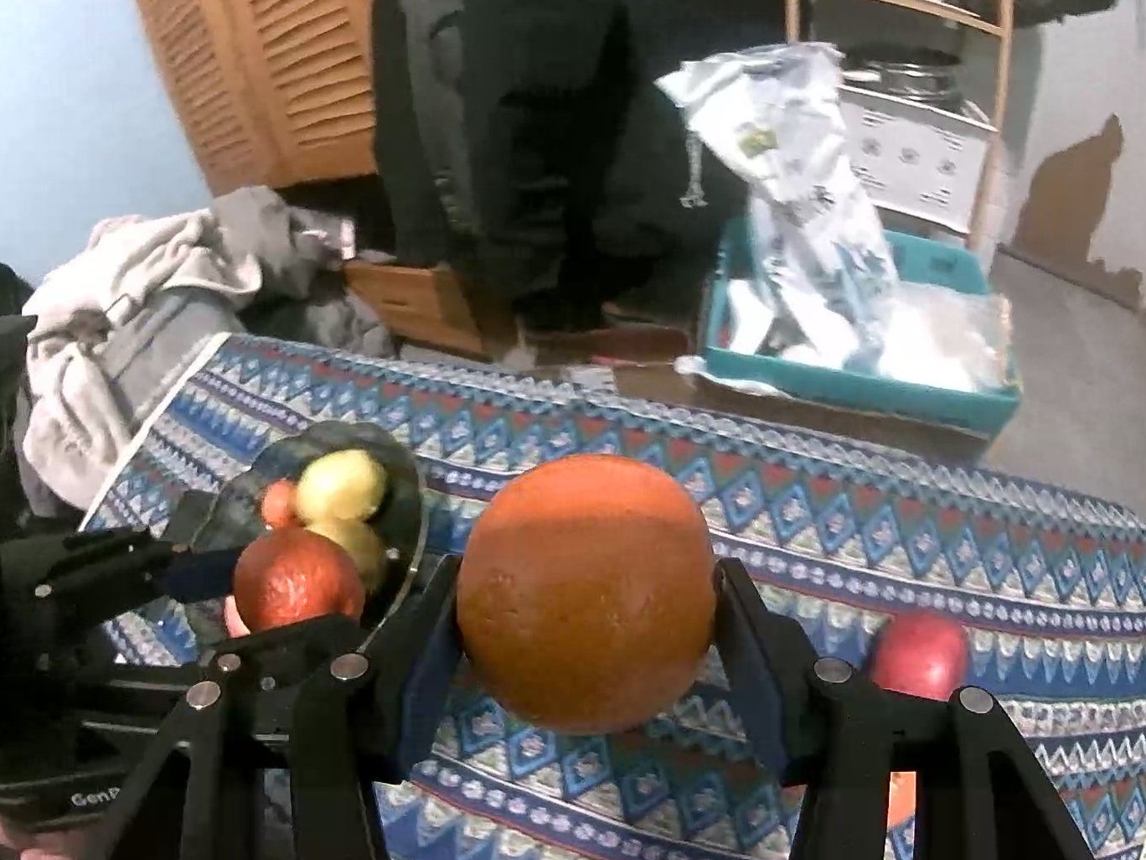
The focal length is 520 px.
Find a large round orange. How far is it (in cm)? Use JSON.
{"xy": [585, 579], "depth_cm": 8.5}
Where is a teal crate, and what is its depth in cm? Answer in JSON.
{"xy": [921, 261], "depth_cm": 55.1}
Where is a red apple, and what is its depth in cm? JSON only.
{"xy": [921, 655], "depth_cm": 22.7}
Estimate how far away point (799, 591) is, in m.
0.319
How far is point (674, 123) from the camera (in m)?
0.477
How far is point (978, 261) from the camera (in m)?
0.495
